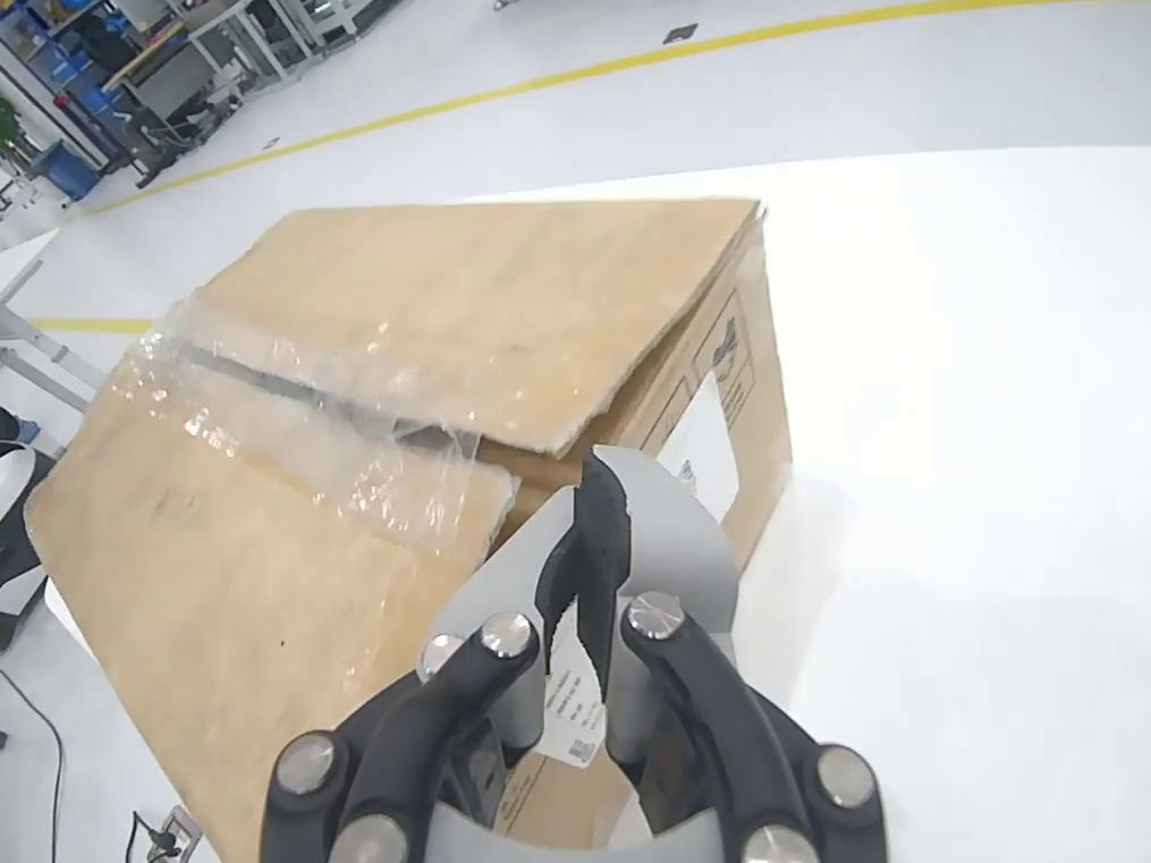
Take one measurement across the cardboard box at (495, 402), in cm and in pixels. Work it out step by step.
Real size ≈ 27.2 cm
Edge pixels: (106, 668), (759, 223)
Size in pixels = sqrt((759 - 106)^2 + (668 - 223)^2) = 790 px
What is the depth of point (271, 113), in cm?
360.2
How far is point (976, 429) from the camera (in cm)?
26.9
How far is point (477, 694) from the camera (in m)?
0.078
